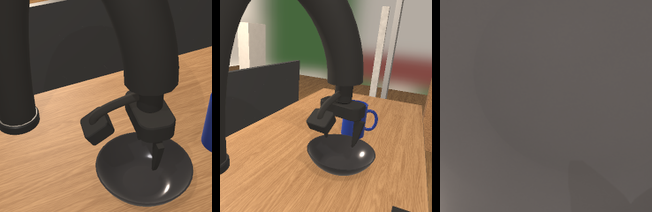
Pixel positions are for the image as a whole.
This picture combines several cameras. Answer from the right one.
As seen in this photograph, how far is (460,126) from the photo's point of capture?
156 millimetres

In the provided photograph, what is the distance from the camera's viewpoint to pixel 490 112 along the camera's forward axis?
15.2cm

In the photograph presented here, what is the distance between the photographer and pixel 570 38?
0.134m

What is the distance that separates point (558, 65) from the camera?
0.139 meters

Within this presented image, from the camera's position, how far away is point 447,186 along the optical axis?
0.158 metres

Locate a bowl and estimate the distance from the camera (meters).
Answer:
[614, 114], 0.145 meters

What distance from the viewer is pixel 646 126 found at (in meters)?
0.146

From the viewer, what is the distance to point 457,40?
13.9cm
